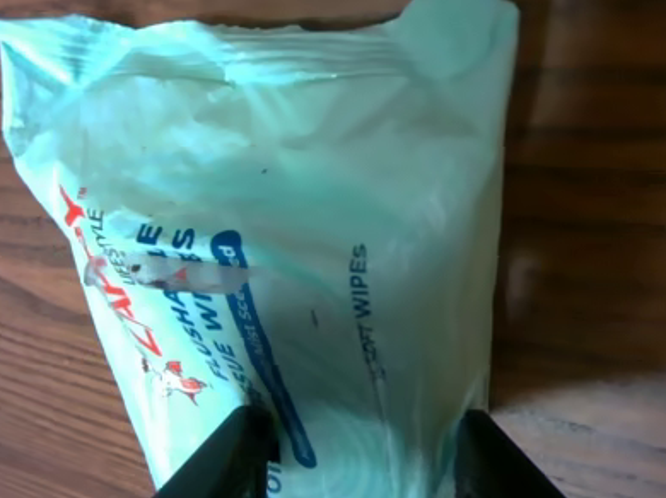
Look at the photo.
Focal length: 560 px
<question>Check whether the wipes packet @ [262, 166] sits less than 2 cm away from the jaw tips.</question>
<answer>no</answer>
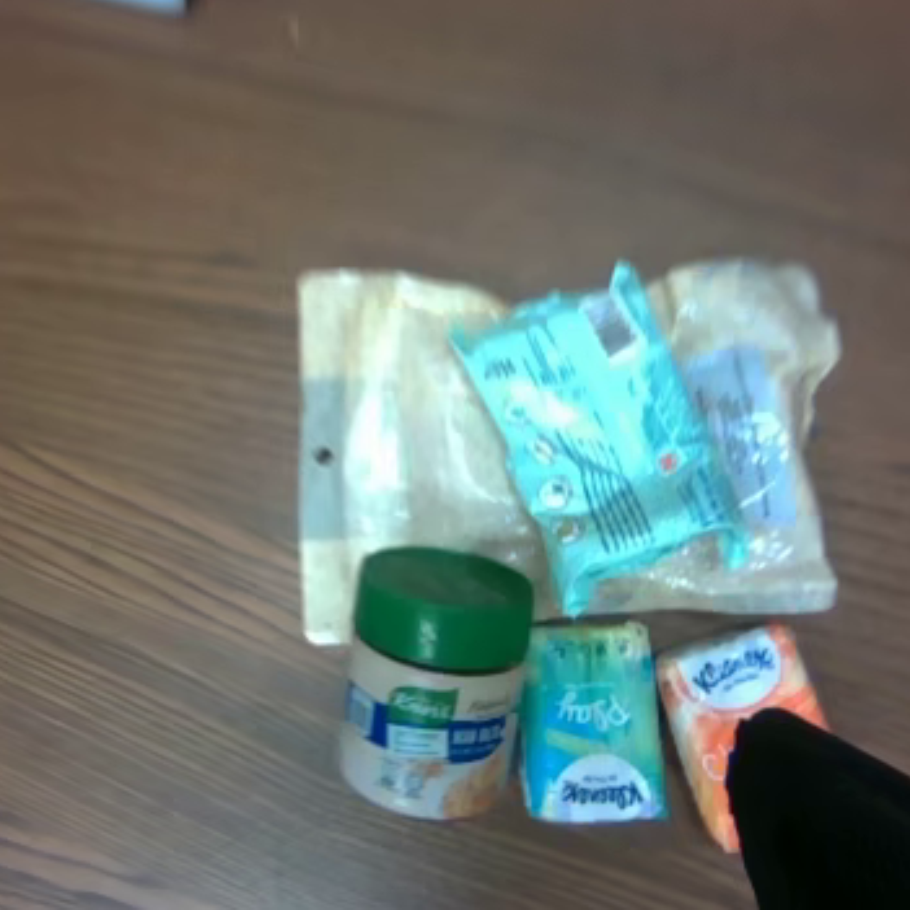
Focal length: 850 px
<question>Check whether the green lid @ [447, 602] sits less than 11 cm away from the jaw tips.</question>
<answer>no</answer>
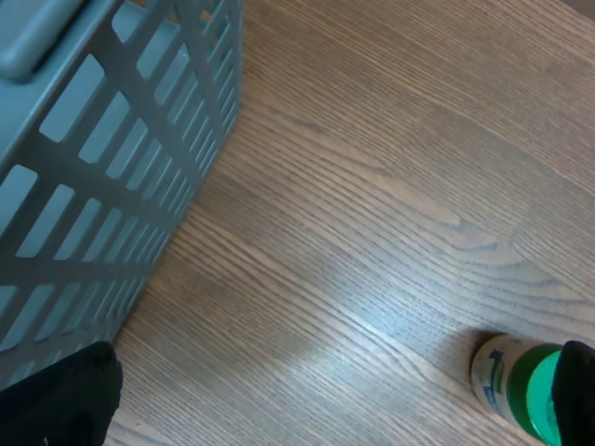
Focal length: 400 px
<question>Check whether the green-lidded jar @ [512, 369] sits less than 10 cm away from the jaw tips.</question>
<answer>no</answer>
